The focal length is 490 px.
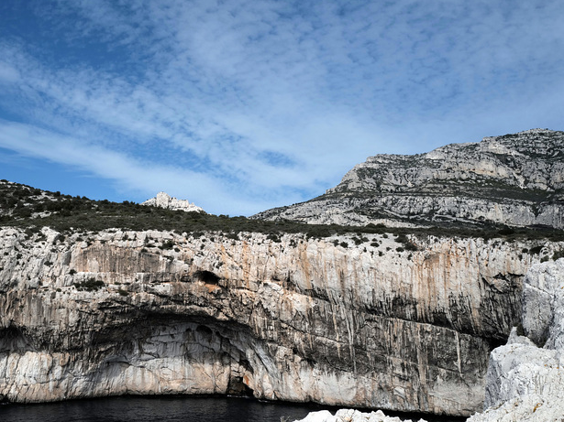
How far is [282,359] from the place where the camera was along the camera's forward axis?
146 ft

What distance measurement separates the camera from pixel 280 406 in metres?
42.6

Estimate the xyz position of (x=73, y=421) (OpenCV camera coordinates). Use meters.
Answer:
(-15.33, 15.60, 34.22)

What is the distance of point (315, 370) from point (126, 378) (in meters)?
17.9

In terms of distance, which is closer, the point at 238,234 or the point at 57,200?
the point at 238,234

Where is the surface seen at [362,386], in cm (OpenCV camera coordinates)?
(663, 1491, 4265)

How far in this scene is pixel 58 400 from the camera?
41.2 metres

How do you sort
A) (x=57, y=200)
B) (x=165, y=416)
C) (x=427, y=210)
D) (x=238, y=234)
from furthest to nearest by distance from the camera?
(x=427, y=210) > (x=57, y=200) > (x=238, y=234) > (x=165, y=416)

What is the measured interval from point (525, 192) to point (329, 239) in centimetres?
5135

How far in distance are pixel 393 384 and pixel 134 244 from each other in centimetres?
2515

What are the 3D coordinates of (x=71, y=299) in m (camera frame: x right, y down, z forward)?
(-18.45, 7.81, 40.82)

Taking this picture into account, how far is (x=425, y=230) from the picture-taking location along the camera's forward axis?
47.3m

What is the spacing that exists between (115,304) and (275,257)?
586 inches

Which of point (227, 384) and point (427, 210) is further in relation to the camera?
point (427, 210)

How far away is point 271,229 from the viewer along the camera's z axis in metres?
47.7

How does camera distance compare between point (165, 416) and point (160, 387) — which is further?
point (160, 387)

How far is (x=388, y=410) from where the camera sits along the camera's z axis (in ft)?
136

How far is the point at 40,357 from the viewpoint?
40.9 m

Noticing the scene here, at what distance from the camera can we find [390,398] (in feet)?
137

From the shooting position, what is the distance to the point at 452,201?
7498 centimetres

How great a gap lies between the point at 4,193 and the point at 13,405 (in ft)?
103

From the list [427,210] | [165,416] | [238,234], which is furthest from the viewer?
[427,210]

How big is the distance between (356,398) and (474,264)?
48.1 feet
